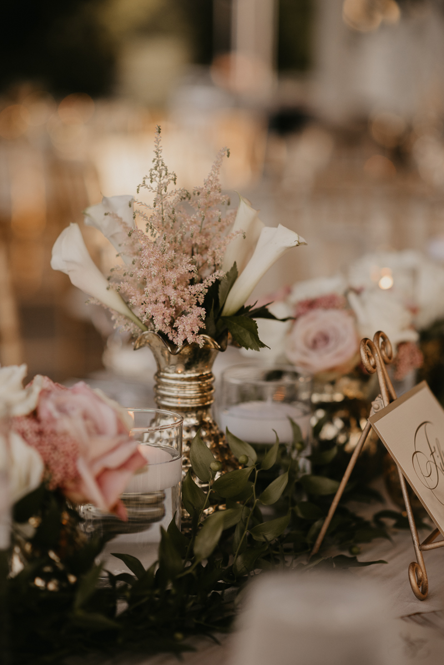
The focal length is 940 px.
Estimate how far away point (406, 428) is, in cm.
67.2
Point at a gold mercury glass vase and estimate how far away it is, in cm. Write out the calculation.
Position in the image: (190, 390)
Opposite edges: (151, 330), (223, 470)
Size in pixels = sqrt((223 - 151)**2 + (470 - 330)**2) = 157 px
Real size ~ 12.1 cm
Distance from the camera = focal length * real size / size in pixels = 940 * 12.1 / 157 = 72.4 cm
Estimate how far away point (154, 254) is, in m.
0.670
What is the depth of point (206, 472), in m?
0.671
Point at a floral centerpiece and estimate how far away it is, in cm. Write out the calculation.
Position in the image: (179, 282)
Opposite edges: (157, 127), (227, 468)
Size in pixels = sqrt((227 - 157)**2 + (468 - 127)**2) = 348 px
Real size ~ 26.1 cm
Distance from the camera = focal length * real size / size in pixels = 940 * 26.1 / 348 = 70.5 cm
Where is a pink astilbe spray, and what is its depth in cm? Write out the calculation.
Position in the image: (176, 250)
Opposite edges: (160, 129), (164, 332)
Size in pixels = sqrt((164 - 160)**2 + (332 - 129)**2) = 203 px
Real size ~ 14.9 cm
Distance from the camera = focal length * real size / size in pixels = 940 * 14.9 / 203 = 69.0 cm
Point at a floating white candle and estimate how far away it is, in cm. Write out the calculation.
Position in the image: (265, 421)
Opposite edges: (220, 421), (309, 420)
Size in pixels = sqrt((309 - 220)**2 + (421 - 420)**2) = 89 px
Real size ~ 7.3 cm
Distance from the camera = focal length * real size / size in pixels = 940 * 7.3 / 89 = 77.1 cm
